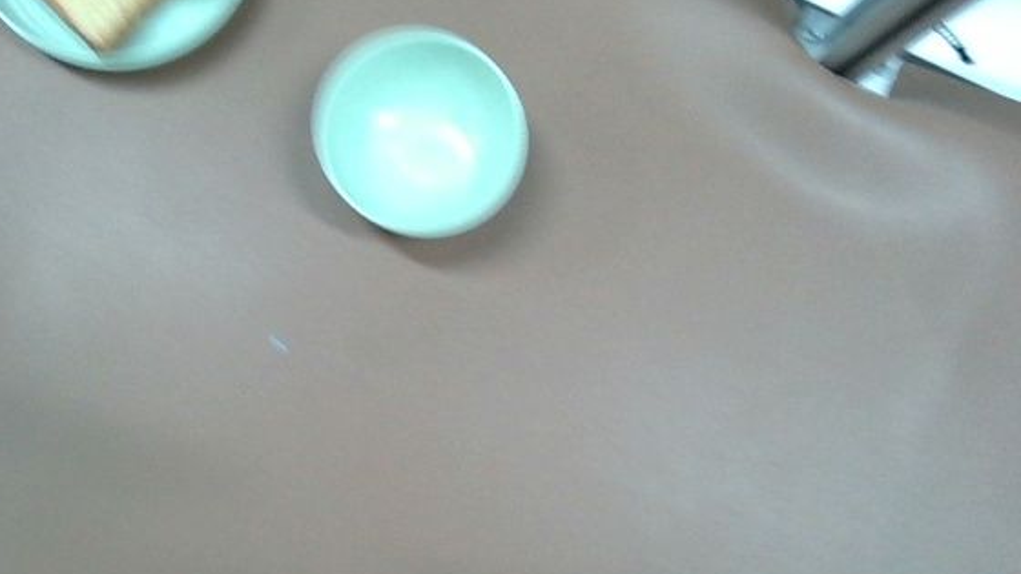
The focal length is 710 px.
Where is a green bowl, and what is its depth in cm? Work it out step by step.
Position in the image: (420, 123)
Opposite edges: (348, 202), (490, 60)
Size in pixels = √((490 - 348)² + (202 - 60)²) = 201 px
Real size ≈ 13.3 cm
Distance from the camera = focal length × real size / size in pixels = 710 × 13.3 / 201 = 47.0 cm
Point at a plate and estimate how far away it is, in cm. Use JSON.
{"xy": [201, 8], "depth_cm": 50.0}
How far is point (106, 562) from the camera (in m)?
0.488
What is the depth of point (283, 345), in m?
0.501
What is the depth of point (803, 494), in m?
0.516
